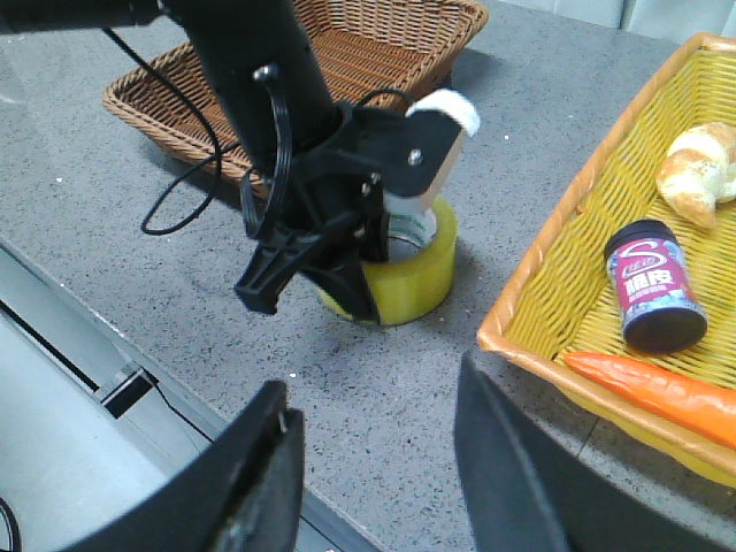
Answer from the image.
> Estimate the real-world distance between the surface at column 178, row 110 and the surface at column 186, row 397.
Estimated: 322 millimetres.
> If I'm looking through this camera, how far away is the surface at column 178, row 110?
Roughly 587 millimetres.
> Can you measure the surface at column 104, row 59 to the surface at column 21, row 454?
Straight line: 974 millimetres.
> Which is at less depth: the surface at column 127, row 319 or the surface at column 104, row 59?
Should be the surface at column 127, row 319.
> In the actual world, the surface at column 127, row 319 is how far from the surface at column 323, row 398?
Close to 171 millimetres.
